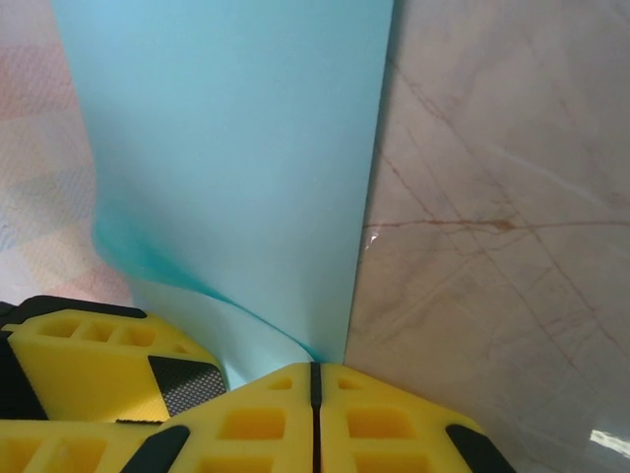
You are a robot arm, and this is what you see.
(1) For this frame, decide whether the end effector is aligned with the creased turquoise paper plane to within 5 centimeters.
a) No
b) Yes
Solution: a
(2) Project the fingertip-to-creased turquoise paper plane vector onto the approach axis: how long is it? In cm, please. Round it.
Solution: 1 centimeter
